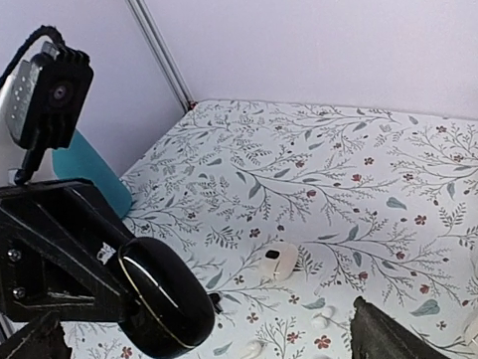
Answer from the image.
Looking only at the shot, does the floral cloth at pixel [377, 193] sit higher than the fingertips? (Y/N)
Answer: Y.
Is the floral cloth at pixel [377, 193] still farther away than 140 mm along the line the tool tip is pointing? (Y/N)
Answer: Y
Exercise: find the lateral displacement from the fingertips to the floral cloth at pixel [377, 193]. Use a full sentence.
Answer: To line the gripper up with the floral cloth at pixel [377, 193], it needs to move 24.7 cm to the right.
